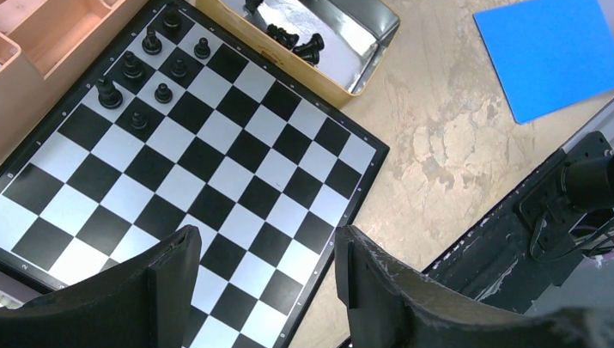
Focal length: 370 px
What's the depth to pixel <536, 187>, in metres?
0.471 metres.
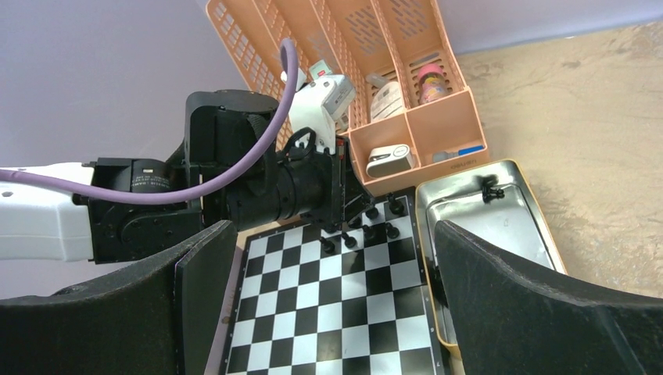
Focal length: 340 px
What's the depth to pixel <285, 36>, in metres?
0.581 metres.
